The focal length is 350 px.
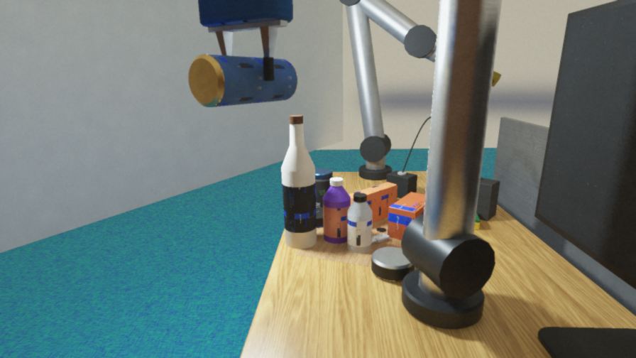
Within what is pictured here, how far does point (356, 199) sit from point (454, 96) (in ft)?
1.125

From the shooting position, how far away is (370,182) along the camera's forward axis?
129.1cm

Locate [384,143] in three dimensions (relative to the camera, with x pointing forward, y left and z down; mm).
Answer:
(1274, -244, -132)

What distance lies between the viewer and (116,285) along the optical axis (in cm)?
195.6

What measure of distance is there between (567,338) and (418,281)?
0.219 meters

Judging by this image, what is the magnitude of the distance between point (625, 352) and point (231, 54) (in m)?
0.656

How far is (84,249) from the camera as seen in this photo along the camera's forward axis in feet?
7.833

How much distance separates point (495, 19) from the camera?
444 mm

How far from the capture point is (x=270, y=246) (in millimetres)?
2374

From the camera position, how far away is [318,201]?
38.50 inches

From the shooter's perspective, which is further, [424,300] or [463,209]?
[424,300]

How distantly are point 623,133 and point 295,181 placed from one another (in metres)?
0.545

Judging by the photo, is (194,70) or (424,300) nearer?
(194,70)

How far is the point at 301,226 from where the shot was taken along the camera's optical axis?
787mm

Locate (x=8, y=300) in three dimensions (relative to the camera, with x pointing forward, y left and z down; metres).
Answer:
(1.845, 1.649, 0.648)

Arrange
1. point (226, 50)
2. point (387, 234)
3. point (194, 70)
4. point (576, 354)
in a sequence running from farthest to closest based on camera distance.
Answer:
point (387, 234)
point (576, 354)
point (226, 50)
point (194, 70)

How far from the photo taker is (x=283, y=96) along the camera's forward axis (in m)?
0.441

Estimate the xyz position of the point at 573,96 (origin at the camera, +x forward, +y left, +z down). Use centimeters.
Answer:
(55.0, -40.6, -13.1)

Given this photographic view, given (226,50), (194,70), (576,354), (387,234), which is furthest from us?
(387,234)

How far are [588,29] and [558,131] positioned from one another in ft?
0.520

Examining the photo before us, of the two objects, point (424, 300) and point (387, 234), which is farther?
point (387, 234)

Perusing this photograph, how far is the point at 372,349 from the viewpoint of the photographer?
50.5 centimetres

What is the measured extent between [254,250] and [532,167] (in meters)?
1.714
